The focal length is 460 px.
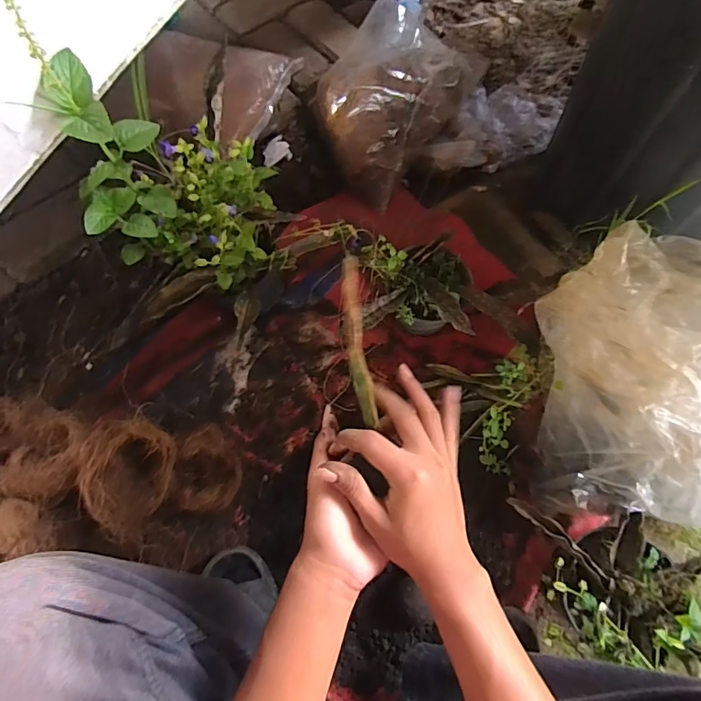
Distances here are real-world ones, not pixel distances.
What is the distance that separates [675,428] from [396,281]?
39.7 cm

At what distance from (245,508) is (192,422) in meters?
0.163

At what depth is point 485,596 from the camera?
0.323 m

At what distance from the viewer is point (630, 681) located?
0.389m

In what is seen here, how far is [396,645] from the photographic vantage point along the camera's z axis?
60.1cm

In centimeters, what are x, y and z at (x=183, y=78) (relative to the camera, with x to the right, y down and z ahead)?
(-30.8, -50.0, 83.9)

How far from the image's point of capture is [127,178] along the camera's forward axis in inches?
23.57

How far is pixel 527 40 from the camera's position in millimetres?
1033

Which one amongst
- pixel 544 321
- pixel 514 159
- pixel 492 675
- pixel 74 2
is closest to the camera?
pixel 492 675

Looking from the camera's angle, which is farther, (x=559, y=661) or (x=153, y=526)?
(x=153, y=526)

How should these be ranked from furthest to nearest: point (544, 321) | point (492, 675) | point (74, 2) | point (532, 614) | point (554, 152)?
point (554, 152) → point (532, 614) → point (544, 321) → point (74, 2) → point (492, 675)

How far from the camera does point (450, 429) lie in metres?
0.370

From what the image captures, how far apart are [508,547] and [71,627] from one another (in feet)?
1.801

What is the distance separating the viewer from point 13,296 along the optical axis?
82.2 centimetres

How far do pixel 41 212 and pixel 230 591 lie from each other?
736 millimetres

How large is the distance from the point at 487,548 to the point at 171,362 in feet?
1.865

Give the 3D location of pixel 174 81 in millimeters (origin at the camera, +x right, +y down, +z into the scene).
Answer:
(-319, -487, 825)

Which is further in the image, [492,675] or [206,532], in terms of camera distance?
[206,532]

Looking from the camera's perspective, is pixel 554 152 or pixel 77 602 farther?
pixel 554 152

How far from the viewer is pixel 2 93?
450 millimetres

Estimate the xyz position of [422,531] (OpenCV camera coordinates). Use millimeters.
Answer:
(49, 124, 312)

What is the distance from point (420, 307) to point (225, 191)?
328 mm

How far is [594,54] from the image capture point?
0.611 metres
